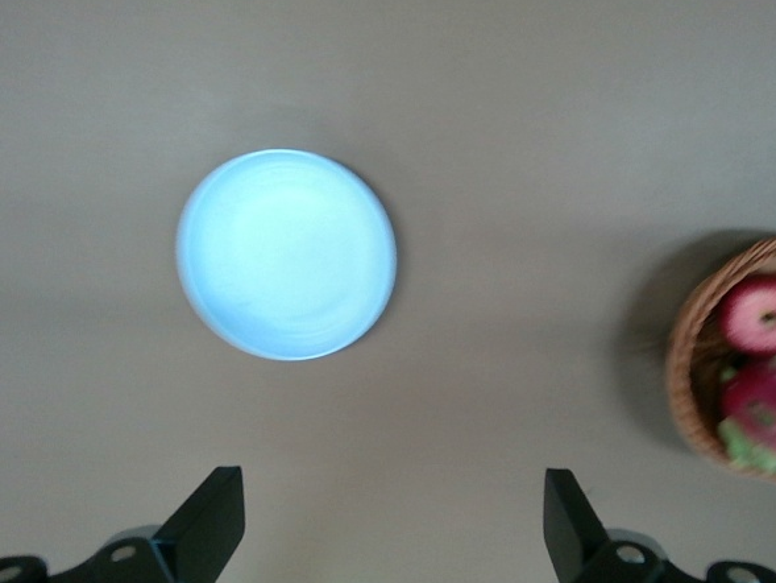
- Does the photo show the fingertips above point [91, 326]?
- nope
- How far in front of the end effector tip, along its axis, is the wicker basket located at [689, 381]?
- 34.8 cm
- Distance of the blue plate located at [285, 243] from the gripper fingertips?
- 37.2 cm
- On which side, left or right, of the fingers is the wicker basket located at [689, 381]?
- right
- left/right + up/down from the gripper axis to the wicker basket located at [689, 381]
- 27.7 cm to the right / 4.6 cm down
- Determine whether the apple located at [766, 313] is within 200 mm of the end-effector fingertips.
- nope
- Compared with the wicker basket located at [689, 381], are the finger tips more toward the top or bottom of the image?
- bottom
